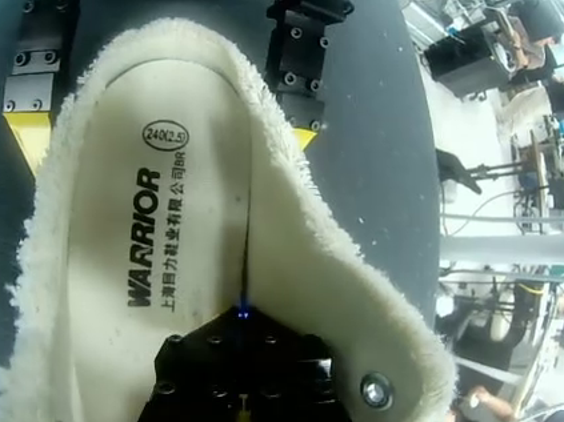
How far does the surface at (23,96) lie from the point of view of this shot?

Looks like 56 mm.

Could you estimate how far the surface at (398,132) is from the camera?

210 mm.

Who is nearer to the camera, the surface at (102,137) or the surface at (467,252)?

The surface at (102,137) is closer to the camera.

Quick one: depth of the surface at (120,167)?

Approximately 89 mm.

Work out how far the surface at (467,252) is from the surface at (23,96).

Looks like 1029 mm.

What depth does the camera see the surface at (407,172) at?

About 211 mm.

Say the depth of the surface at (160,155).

The depth is 95 mm.

